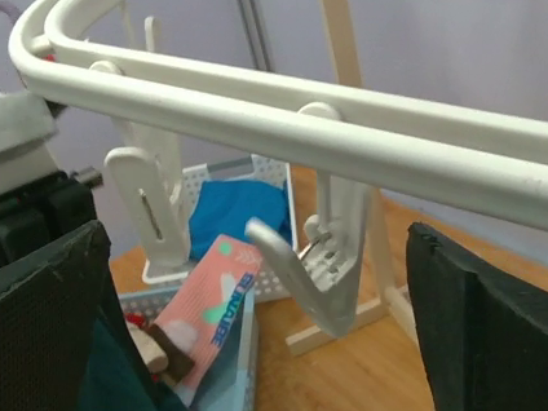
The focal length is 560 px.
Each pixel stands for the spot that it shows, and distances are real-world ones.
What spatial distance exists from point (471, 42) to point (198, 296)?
446mm

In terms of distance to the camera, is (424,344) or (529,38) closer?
(424,344)

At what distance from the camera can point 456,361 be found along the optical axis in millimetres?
110

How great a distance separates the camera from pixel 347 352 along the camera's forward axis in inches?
26.26

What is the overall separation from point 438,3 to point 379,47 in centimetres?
13.0

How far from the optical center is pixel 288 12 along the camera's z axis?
0.899m

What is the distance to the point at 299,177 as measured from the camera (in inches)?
39.74

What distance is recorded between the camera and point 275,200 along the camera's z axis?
0.881 m

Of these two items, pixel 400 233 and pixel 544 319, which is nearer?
pixel 544 319

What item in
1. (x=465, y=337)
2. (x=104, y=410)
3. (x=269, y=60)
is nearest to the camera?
(x=465, y=337)

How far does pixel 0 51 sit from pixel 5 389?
0.797m

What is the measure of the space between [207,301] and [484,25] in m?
0.456

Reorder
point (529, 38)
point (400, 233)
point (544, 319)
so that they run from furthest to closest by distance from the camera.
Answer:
point (400, 233) > point (529, 38) > point (544, 319)

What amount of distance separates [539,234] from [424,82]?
0.807 ft

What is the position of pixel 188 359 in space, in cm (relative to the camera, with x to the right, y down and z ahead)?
(-9.6, 17.1, 63.5)

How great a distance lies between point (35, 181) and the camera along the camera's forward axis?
0.930 feet

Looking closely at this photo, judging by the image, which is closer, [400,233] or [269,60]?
[400,233]

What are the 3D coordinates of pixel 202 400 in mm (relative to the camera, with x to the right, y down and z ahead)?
(-82, 222, 655)

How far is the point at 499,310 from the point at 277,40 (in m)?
0.931

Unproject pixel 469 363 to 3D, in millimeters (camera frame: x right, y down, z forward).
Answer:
(35, 29, 102)

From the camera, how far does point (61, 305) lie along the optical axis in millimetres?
118

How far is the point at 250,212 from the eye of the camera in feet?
2.869

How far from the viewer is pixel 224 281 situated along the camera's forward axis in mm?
680
